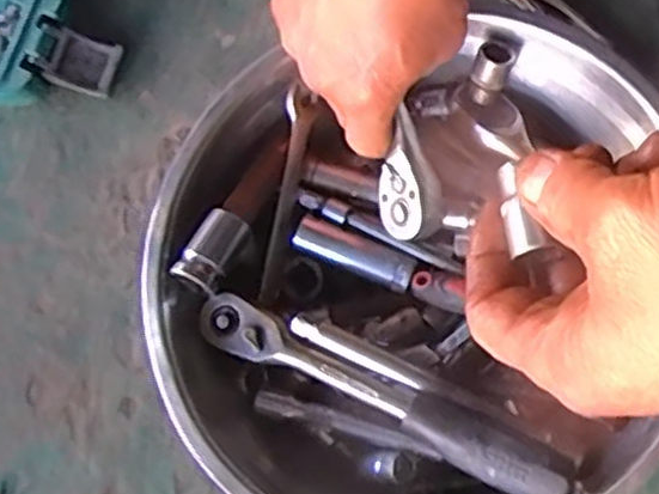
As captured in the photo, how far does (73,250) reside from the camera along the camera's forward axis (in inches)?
20.32

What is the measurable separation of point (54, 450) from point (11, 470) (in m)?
0.025

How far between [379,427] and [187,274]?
12.1cm

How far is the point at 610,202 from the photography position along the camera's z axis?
0.186m

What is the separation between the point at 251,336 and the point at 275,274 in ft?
0.134

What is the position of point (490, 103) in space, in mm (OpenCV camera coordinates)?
(85, -76, 431)

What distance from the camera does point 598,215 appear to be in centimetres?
18.7

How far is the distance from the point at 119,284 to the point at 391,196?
0.178 metres

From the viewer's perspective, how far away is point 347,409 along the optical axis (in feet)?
1.370

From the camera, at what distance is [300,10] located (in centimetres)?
37.8

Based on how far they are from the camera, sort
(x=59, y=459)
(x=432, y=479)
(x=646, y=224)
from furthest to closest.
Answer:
1. (x=59, y=459)
2. (x=432, y=479)
3. (x=646, y=224)

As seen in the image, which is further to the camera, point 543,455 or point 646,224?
point 543,455

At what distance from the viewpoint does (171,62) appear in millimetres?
531

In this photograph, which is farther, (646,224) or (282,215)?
(282,215)

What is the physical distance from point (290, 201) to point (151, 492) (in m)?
0.175

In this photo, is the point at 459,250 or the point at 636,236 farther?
the point at 459,250

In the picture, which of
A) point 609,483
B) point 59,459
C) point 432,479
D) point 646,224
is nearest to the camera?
point 646,224

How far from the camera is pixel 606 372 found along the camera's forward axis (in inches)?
7.40

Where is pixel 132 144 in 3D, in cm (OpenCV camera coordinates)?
(-11.3, -6.0, 51.9)

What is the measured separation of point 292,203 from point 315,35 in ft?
0.325

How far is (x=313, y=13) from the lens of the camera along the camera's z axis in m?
0.372

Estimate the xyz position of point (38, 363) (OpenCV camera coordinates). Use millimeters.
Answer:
(-161, 66, 503)

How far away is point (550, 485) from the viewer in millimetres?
362
